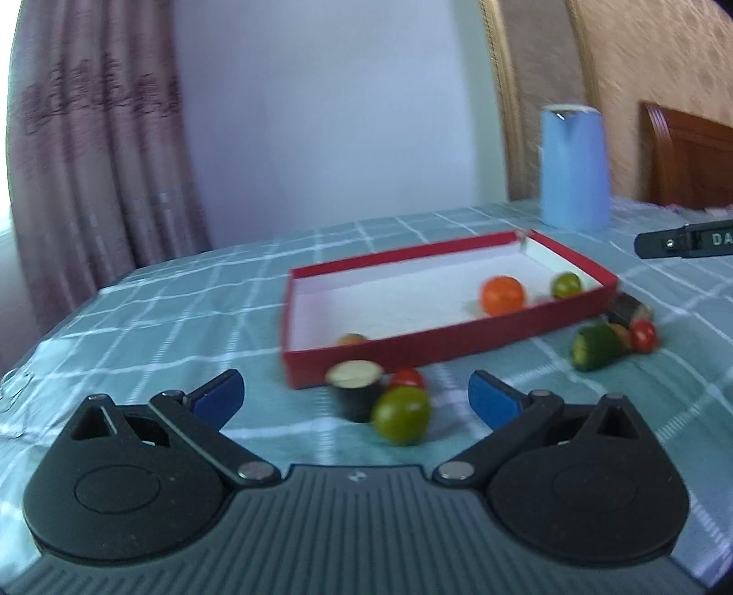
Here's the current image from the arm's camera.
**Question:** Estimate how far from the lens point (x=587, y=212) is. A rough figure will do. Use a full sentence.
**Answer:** From where the picture was taken, point (x=587, y=212) is about 50 centimetres away.

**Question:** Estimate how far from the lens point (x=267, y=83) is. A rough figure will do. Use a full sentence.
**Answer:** From where the picture was taken, point (x=267, y=83) is about 110 centimetres away.

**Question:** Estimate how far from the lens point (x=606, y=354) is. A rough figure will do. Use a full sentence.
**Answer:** From where the picture was taken, point (x=606, y=354) is about 19 centimetres away.

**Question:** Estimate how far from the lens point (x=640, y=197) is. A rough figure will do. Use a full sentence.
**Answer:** From where the picture was taken, point (x=640, y=197) is about 97 centimetres away.

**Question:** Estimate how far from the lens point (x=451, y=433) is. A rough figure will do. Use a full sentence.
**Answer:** From where the picture was taken, point (x=451, y=433) is about 18 centimetres away.

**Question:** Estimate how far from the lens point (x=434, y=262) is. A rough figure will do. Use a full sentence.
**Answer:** From where the picture was taken, point (x=434, y=262) is about 42 centimetres away.

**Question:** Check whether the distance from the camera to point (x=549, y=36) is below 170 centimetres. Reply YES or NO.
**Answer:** YES

